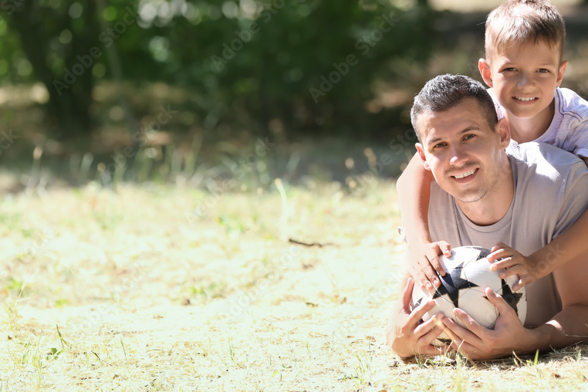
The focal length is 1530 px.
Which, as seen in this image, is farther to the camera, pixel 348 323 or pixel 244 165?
pixel 244 165

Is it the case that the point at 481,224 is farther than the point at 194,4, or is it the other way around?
the point at 194,4

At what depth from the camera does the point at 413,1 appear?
1853 cm

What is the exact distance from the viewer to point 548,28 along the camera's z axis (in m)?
6.62

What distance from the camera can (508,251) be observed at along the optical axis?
624 cm

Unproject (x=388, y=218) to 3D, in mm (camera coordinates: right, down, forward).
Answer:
(739, 178, 11968)

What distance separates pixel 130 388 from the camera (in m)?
6.58

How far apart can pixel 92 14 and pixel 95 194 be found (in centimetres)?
679

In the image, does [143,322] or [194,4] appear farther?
[194,4]

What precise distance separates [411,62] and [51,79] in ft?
17.5

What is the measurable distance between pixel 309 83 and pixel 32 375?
11.9 metres

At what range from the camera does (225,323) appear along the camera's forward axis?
820 centimetres

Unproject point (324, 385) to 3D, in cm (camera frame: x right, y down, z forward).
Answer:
(13, 80, 646)

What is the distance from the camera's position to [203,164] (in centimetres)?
1710

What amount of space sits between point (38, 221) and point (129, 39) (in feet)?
26.5

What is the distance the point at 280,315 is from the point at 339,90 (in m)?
10.4

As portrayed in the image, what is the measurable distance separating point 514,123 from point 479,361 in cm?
126

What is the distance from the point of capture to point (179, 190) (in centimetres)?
1415

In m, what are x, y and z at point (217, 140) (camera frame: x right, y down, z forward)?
(-0.97, -0.71, 19.61)

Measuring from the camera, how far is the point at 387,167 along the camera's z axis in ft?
50.7

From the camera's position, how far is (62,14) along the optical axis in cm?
2030

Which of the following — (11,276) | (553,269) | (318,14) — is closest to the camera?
(553,269)

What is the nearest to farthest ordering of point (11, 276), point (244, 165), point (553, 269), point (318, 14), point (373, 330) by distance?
point (553, 269)
point (373, 330)
point (11, 276)
point (244, 165)
point (318, 14)
